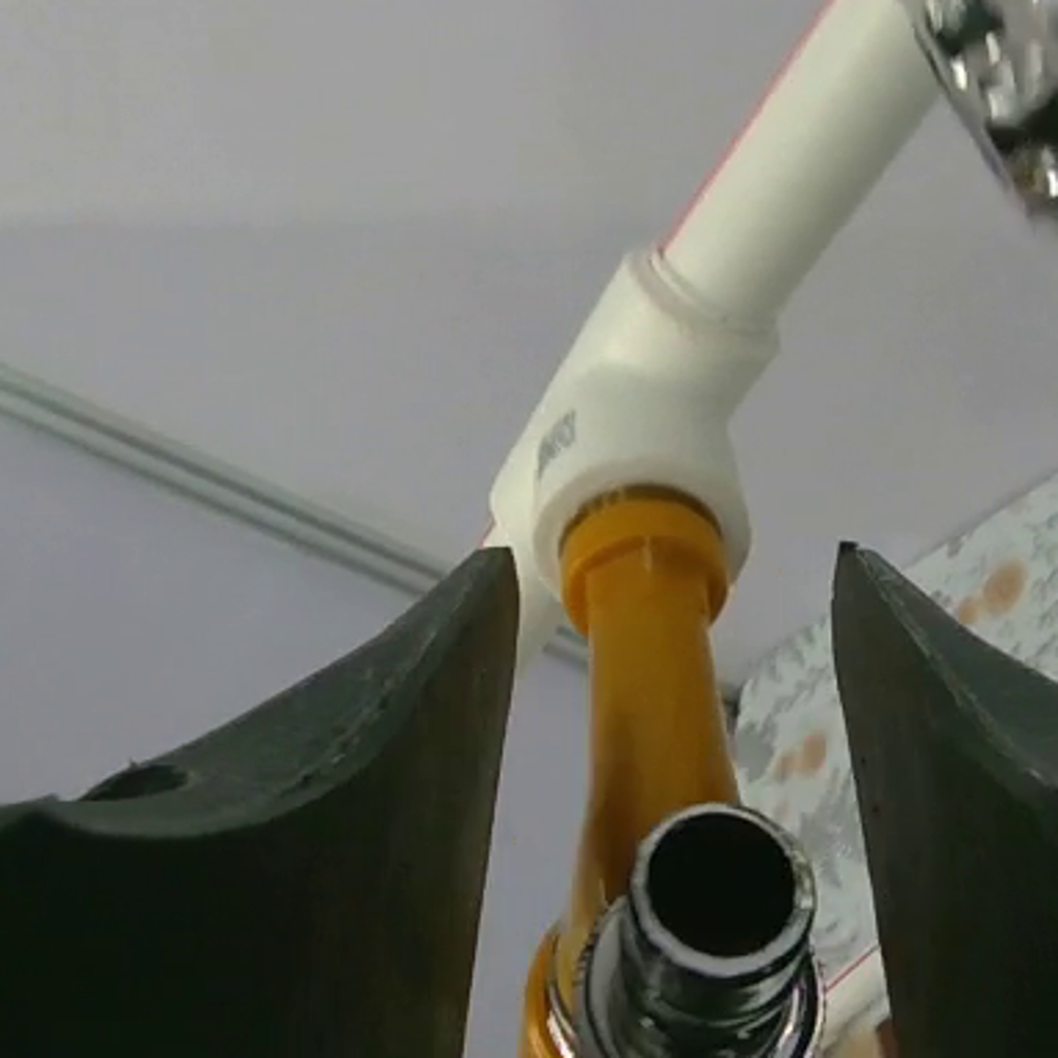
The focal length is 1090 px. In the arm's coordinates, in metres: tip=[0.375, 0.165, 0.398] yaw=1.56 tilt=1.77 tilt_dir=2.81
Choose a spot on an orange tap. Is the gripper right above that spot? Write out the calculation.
Orange tap: pixel (647, 584)
Where the gripper would land: right of the image
Offset right in the image ≈ -0.008 m
Offset up in the image ≈ 0.010 m
Image right, in the arm's axes = (cos(yaw), sin(yaw)) = (cos(1.56), sin(1.56)) = (0.011, 1.000)
Image up, in the arm's axes = (-sin(yaw), cos(yaw)) = (-1.000, 0.011)
Move = offset right · image right + offset up · image up = -0.008 · (0.011, 1.000) + 0.010 · (-1.000, 0.011) = (-0.010, -0.008) m
Goal = tip + move = (0.375, 0.165) + (-0.010, -0.008) = (0.365, 0.157) m
Distance to move = √((-0.010)² + (-0.008)²) = 0.013 m
Lined up (within 0.02 m)? 0.013 < 0.02, so yes
